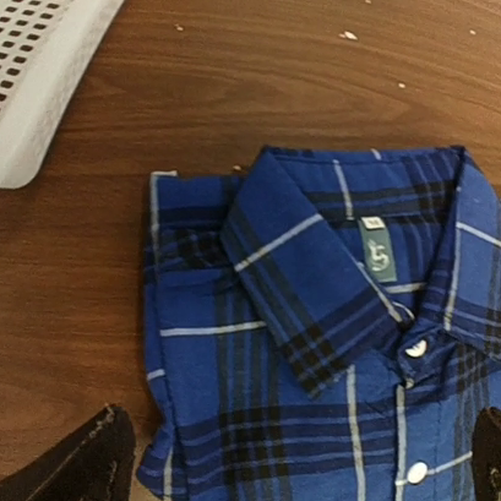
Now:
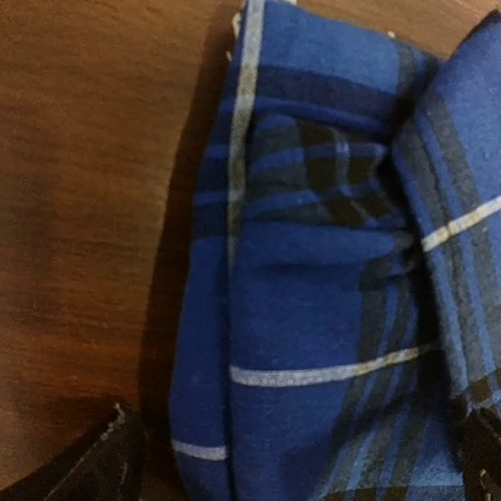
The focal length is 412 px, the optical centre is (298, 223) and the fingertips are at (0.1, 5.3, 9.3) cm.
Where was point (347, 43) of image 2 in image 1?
[193, 190]
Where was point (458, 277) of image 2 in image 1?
[260, 282]
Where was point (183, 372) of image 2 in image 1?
[148, 343]
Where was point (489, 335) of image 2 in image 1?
[293, 310]
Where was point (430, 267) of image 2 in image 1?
[241, 279]
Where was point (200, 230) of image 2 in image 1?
[146, 282]
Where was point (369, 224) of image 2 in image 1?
[208, 266]
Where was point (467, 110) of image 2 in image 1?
[248, 204]
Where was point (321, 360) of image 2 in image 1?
[196, 324]
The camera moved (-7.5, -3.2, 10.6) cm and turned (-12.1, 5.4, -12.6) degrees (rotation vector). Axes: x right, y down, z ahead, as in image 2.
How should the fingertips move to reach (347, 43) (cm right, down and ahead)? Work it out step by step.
In image 1: (193, 190)
Lens distortion: large, but it mostly cancels out here
Corrected for the turn = (193, 190) rotated by (12.1, -5.4, 12.6) degrees = (165, 69)
Shift in x = 165 − 347 = -182 px
Pixels from centre = 165 − 298 = -133 px
Depth = (focal length × move right − pixels from centre × move ahead) / shift = (412 × (-7.5) − (-133) × 10.6) / (-182) = (-3090 − (-1409.8)) / (-182) = -1680.2 / (-182) = 9.2 cm
Right of the camera ≈ 1.2 cm
Down from the camera ≈ -4.3 cm
Offset = (right, down, depth) − fingertips = (1.2, -4.3, 9.2) − (0.1, 5.3, 9.3) = (1.1, -9.6, -0.1) cm
Would closing now pinch that exact spot? no
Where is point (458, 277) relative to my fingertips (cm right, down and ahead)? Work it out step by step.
In image 1: (260, 282)
Lens distortion: large, but it mostly cancels out here
Corrected for the turn = (260, 282) rotated by (12.1, -5.4, 12.6) degrees = (218, 181)
Shift in x = 218 − 458 = -240 px
Pixels from centre = 218 − 298 = -80 px
Depth = (focal length × move right − pixels from centre × move ahead) / shift = (412 × (-7.5) − (-80) × 10.6) / (-240) = (-3090 − (-848)) / (-240) = -2242 / (-240) = 9.3 cm
Right of the camera ≈ 3.9 cm
Down from the camera ≈ 1.3 cm
Offset = (right, down, depth) − fingertips = (3.9, 1.3, 9.3) − (0.1, 5.3, 9.3) = (3.8, -4.0, 0.0) cm
Would closing now pinch that exact spot? no
